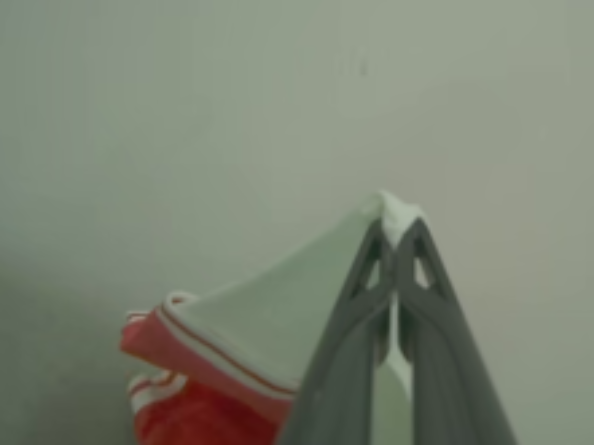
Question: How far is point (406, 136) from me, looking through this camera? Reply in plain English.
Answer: Point (406, 136) sits 0.462 metres from the camera.

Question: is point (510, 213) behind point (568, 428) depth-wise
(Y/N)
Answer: N

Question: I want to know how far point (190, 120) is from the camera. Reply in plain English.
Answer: Measured from the camera, point (190, 120) is 0.448 metres away.

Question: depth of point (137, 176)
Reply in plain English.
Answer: In camera coordinates, point (137, 176) has a depth of 0.463 metres.

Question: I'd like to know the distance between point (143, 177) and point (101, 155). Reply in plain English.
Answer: Measured in 3D, the distance from point (143, 177) to point (101, 155) is 0.041 metres.

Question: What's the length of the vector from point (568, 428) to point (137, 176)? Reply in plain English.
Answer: Straight-line distance, point (568, 428) to point (137, 176): 0.678 metres.

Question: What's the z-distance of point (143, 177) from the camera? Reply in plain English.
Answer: Looking through the camera, point (143, 177) is about 0.463 metres away.

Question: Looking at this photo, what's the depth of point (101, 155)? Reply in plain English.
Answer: The photo places point (101, 155) at a depth of 0.455 metres.

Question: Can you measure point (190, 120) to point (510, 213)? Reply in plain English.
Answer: The real-world distance between point (190, 120) and point (510, 213) is approximately 0.368 metres.

